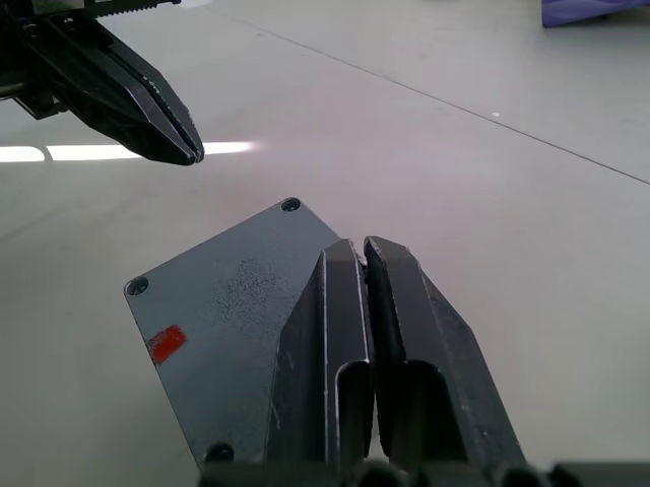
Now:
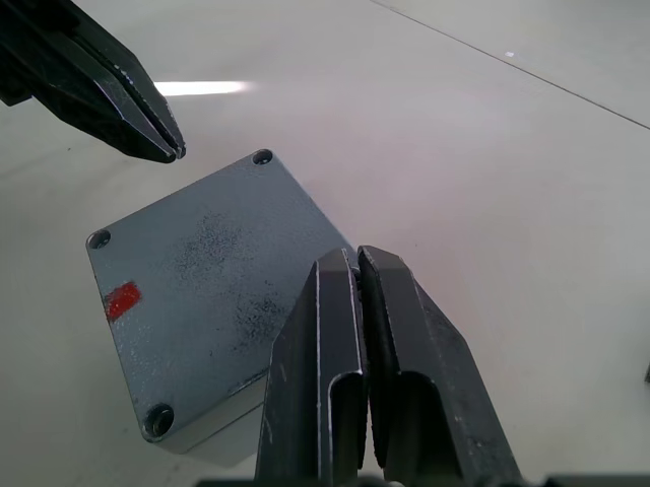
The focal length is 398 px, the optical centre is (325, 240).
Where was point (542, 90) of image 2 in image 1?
[530, 144]
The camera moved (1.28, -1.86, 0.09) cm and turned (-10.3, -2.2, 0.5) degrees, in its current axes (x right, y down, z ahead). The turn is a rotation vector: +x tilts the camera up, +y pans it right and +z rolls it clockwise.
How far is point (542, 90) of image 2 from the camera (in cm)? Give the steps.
Match in image 1: (530, 144)
Lens distortion: small
Without the rotation = (530, 144) rotated by (10.3, 2.2, -0.5) degrees = (563, 59)
Disparity in y = 59 - 90 = -31 px
Pixels from centre = 59 - 240 = -181 px
Depth = (focal length · move down - pixels from centre · move ahead) / disparity = (398 · (-1.86) - (-181) · 0.09) / (-31) = (-740.28 - (-16.29)) / (-31) = -723.99 / (-31) = 23.4 cm
